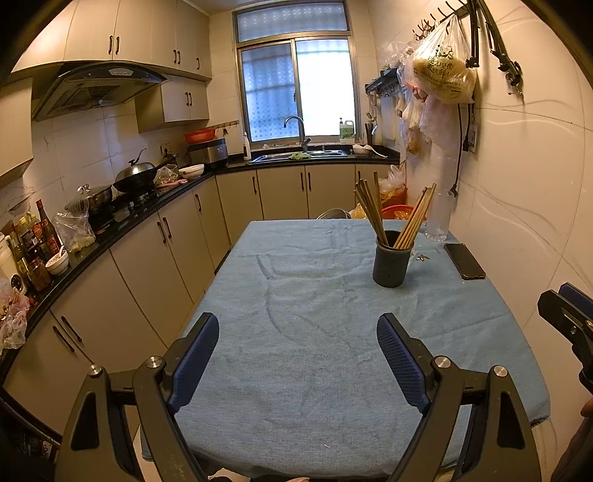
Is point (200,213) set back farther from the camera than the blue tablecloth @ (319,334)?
Yes
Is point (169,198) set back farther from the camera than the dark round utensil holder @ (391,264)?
Yes
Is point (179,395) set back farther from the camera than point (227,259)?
No
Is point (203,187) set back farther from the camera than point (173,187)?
Yes
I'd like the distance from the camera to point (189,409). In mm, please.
252mm, roughly.
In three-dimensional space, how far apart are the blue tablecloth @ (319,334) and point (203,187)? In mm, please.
Somewhere around 1473mm.
